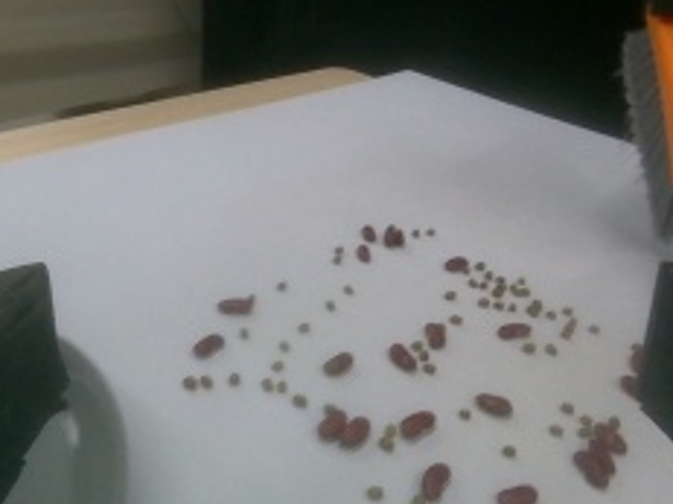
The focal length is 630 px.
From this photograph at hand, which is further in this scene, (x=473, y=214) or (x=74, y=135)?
(x=74, y=135)

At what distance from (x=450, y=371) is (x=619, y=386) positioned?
0.079m

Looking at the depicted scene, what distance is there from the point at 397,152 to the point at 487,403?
0.912 feet

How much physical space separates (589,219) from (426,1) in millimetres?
806

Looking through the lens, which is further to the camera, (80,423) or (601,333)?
(601,333)

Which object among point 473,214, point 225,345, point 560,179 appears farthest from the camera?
point 560,179

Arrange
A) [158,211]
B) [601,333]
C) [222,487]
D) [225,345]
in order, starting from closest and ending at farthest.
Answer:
[222,487] < [225,345] < [601,333] < [158,211]

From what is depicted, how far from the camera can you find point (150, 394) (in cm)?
25.3

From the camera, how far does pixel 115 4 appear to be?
1.548 meters

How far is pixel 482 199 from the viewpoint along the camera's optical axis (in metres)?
0.455

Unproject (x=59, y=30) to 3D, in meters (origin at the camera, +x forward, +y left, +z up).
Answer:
(1.476, 0.671, 0.537)

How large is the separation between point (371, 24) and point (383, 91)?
706 millimetres

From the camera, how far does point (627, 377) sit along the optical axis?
11.82 inches

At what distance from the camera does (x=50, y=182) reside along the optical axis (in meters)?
0.393

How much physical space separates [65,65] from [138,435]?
152.1 cm

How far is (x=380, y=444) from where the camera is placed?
0.814ft

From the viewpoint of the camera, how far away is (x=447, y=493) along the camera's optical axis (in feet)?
0.768

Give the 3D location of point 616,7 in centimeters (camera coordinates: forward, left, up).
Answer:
(84.4, -36.0, 31.8)

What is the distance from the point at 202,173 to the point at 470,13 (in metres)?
0.767

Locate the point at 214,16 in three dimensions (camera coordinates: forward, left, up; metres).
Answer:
(1.618, 0.320, 0.614)

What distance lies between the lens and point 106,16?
154.3 centimetres

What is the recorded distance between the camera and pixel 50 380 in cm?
8.7

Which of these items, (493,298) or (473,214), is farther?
(473,214)
